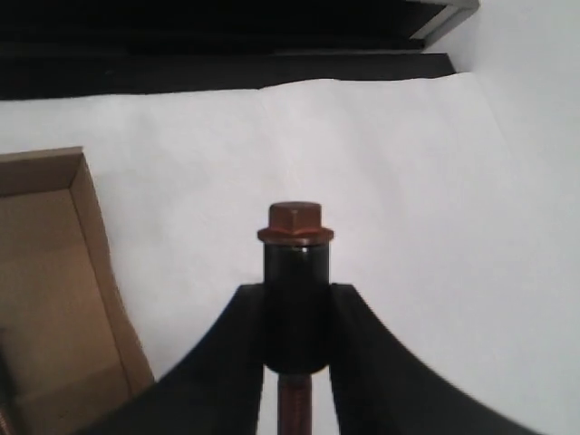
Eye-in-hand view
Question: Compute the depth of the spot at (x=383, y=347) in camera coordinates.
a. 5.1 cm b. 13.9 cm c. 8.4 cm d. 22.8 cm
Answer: c

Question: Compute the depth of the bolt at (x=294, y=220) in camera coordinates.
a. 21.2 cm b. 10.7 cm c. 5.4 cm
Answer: b

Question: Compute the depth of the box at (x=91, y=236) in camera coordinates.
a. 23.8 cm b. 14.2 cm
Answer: a

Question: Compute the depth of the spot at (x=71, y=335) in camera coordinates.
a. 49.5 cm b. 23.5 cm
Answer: b

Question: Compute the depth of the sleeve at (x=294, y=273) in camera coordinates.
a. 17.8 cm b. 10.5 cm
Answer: b

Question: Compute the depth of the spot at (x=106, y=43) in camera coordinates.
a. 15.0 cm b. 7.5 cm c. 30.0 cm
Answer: c

